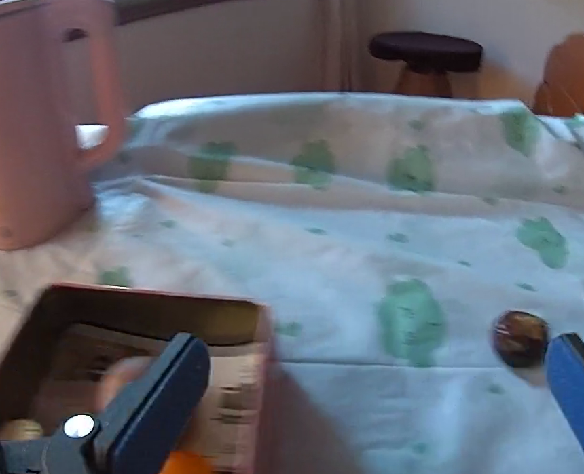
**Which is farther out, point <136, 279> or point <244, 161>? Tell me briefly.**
Of the two, point <136, 279> and point <244, 161>, the farther is point <244, 161>.

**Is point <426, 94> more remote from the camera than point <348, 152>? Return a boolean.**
True

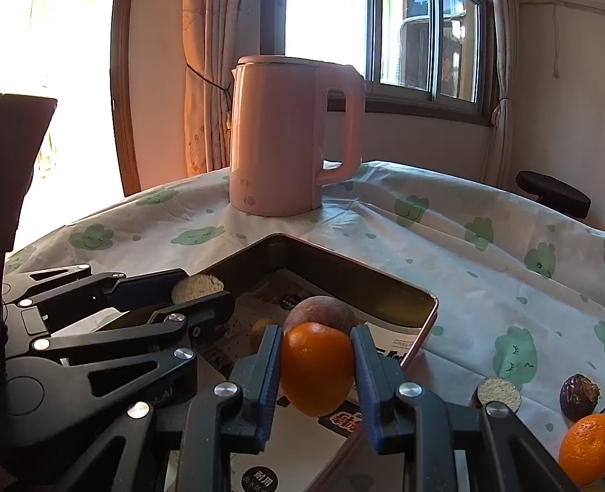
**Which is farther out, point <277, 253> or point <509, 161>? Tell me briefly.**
Of the two, point <277, 253> and point <509, 161>, the farther is point <509, 161>.

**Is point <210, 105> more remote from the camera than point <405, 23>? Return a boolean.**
False

